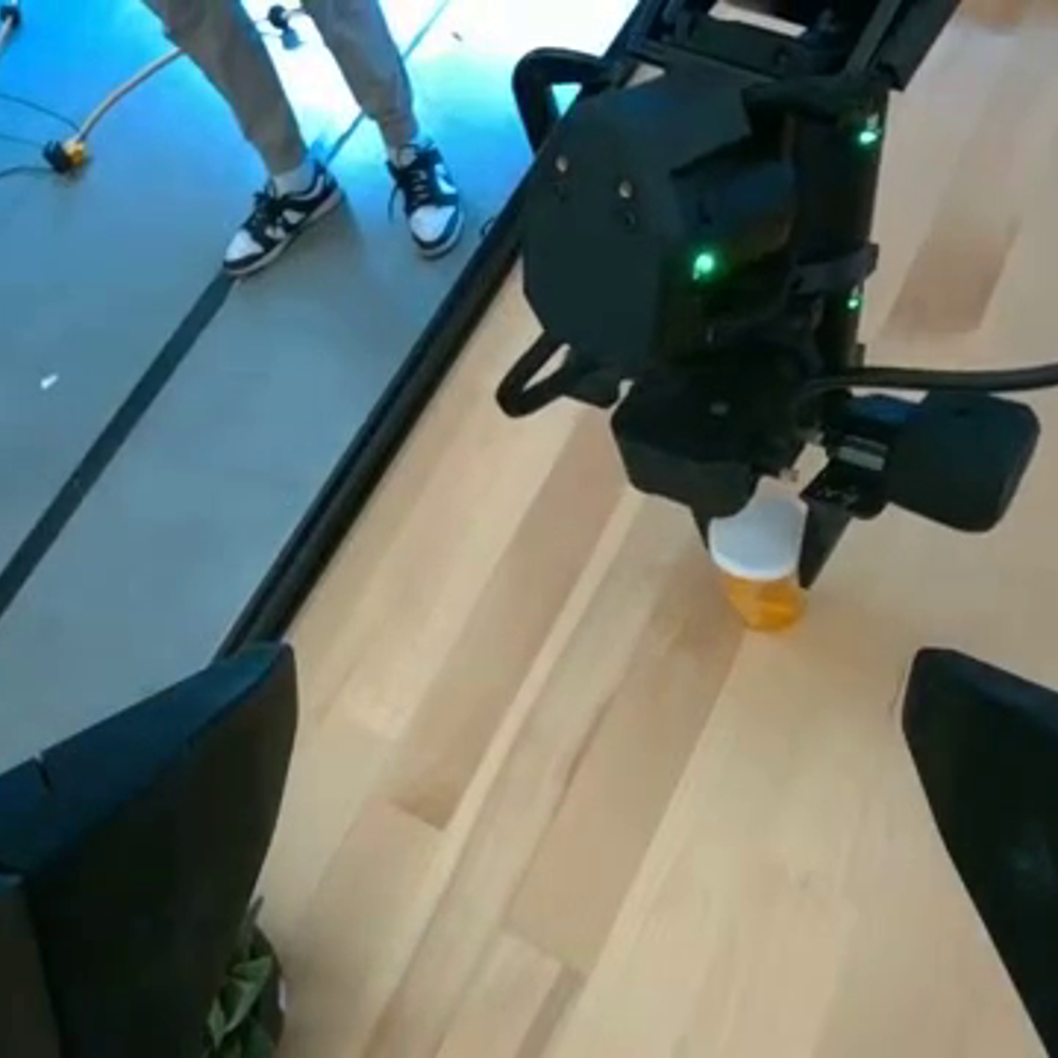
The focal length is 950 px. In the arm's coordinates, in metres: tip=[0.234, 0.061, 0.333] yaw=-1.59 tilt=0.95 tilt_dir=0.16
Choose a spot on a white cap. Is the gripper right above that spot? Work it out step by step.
White cap: at (759, 565)
Where the gripper would land: (741, 1028)
Gap right in the image ≈ 0.033 m
Gap up in the image ≈ 0.174 m
Image right, in the arm's axes = (cos(yaw), sin(yaw)) = (cos(-1.59), sin(-1.59)) = (-0.019, -1.000)
Image up, in the arm's axes = (-sin(yaw), cos(yaw)) = (1.000, -0.019)
Move = gap right × image right + gap up × image up = 0.033 × (-0.019, -1.000) + 0.174 × (1.000, -0.019) = (0.173, -0.036) m
Target = tip + move = (0.234, 0.061) + (0.173, -0.036) = (0.407, 0.025) m
Distance to move = √(0.173² + (-0.036)²) = 0.177 m
Lined up (within 0.02 m)? 0.177 ≥ 0.02, so no
